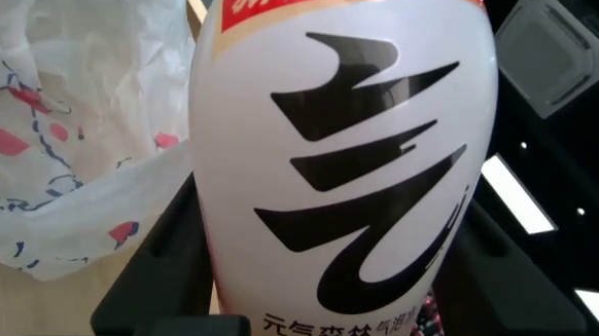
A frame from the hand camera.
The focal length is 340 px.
Which is the far one, the spot at pixel x=13, y=287 or the spot at pixel x=80, y=313? Use a full sentence.
In terms of distance to the camera, between the spot at pixel x=13, y=287 and the spot at pixel x=80, y=313 the larger belongs to the spot at pixel x=80, y=313.
Find the bag. Give the pixel, then the depth in centimeters.
x=58, y=140, 26 centimeters
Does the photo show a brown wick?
No
Could you estimate how far the spot at pixel x=84, y=299 is from the camera? Use a full sentence.
The depth of the spot at pixel x=84, y=299 is 21 centimeters.
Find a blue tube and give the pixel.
I don't see any blue tube in this image.
